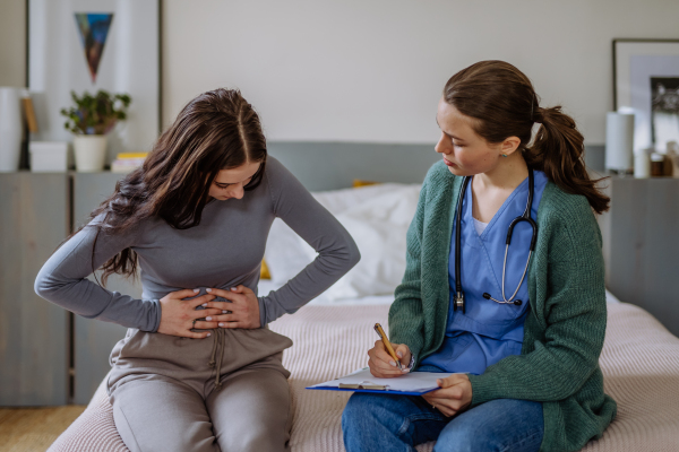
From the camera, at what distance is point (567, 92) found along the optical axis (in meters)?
2.99

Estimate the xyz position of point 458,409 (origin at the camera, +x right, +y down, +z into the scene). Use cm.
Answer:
(23, 36, 127)

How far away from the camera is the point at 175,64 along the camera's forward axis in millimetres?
2926

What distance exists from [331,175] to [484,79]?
172 centimetres

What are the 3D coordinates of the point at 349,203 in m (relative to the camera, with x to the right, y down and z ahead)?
(0.04, -0.09, 2.74)

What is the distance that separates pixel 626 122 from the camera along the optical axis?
283 centimetres

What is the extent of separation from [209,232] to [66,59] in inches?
71.9

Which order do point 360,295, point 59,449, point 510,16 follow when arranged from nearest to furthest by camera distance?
point 59,449 → point 360,295 → point 510,16

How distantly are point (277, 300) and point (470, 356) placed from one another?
0.48 metres

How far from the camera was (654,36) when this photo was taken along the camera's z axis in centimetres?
298

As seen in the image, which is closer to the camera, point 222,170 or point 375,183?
point 222,170

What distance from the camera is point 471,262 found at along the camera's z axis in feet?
4.74

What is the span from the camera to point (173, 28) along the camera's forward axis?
9.55 ft

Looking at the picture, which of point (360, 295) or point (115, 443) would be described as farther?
point (360, 295)

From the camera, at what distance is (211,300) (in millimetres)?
1491

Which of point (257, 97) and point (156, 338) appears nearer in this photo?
point (156, 338)

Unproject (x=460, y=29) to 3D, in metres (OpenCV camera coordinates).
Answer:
(0.55, -0.89, 2.94)

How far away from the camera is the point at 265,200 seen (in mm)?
1534

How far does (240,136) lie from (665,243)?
2.09 metres

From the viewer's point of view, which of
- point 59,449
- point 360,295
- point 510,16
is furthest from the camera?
point 510,16

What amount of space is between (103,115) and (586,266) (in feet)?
7.11

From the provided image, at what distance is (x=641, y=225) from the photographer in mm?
2701

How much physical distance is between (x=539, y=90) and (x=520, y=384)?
2034 millimetres
